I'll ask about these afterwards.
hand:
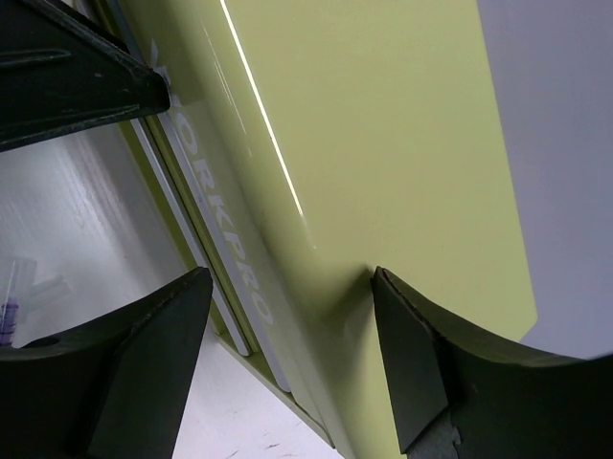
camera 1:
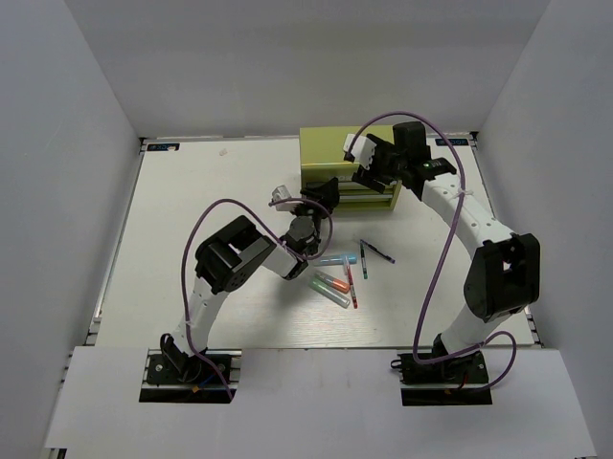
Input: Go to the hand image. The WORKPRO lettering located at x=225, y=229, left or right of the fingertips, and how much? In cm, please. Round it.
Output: 3 cm to the left.
